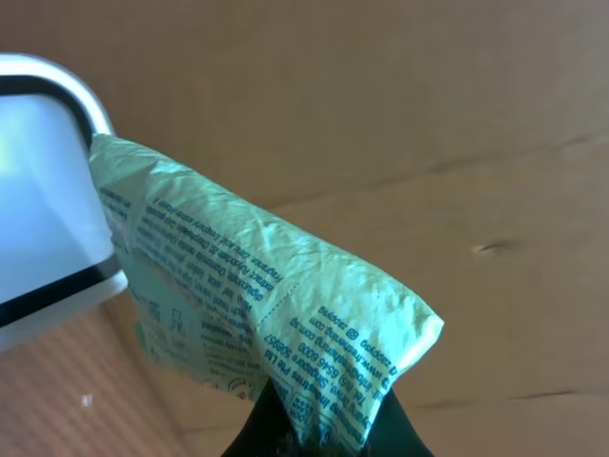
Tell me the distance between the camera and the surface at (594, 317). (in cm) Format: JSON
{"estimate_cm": 19.5}
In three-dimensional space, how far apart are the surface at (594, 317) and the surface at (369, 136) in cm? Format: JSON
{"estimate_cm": 14.6}
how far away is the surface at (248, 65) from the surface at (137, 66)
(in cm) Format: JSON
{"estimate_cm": 5.9}
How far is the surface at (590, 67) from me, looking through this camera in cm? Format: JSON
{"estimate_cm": 15.7}
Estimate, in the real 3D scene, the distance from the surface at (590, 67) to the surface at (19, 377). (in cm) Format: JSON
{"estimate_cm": 28.8}
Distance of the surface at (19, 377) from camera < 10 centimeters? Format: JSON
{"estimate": false}
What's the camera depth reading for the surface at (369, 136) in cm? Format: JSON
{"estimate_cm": 19.4}
